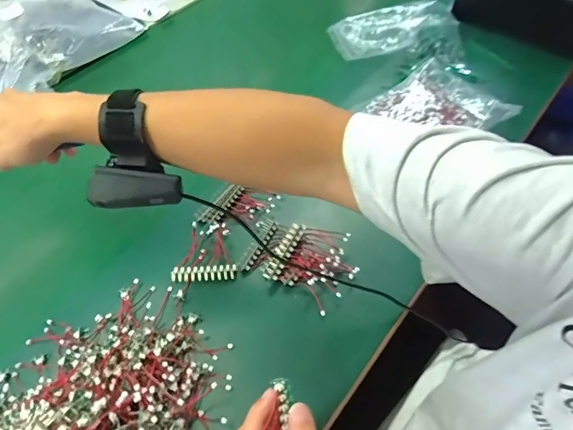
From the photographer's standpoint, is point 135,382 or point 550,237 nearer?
point 550,237

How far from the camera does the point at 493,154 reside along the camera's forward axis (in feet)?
0.820

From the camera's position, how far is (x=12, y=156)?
330 millimetres

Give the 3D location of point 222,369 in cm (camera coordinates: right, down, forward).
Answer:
(-6.5, 15.6, 40.9)

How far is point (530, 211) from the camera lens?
22.6 cm

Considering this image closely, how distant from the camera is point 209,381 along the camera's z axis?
406 millimetres

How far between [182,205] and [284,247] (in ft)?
0.779

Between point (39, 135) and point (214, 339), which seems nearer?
point (39, 135)

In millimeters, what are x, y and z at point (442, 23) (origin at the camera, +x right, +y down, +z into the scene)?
(276, -338, 691)

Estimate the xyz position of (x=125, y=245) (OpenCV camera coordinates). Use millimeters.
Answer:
(-256, 48, 627)

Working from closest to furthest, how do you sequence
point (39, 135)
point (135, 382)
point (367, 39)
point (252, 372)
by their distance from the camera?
1. point (39, 135)
2. point (135, 382)
3. point (252, 372)
4. point (367, 39)

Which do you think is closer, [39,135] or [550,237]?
[550,237]

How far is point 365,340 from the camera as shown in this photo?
436 mm

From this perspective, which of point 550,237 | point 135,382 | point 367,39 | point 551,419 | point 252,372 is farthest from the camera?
point 367,39

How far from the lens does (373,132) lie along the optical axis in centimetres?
27.4

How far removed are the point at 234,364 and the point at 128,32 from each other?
1.841 feet

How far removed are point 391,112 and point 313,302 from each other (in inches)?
11.58

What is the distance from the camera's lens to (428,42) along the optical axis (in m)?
0.678

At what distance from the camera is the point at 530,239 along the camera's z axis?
228 millimetres

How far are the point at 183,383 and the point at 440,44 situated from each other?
652 mm

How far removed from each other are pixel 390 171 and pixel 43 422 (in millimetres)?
338

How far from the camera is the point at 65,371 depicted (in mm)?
395

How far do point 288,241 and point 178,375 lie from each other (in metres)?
0.180
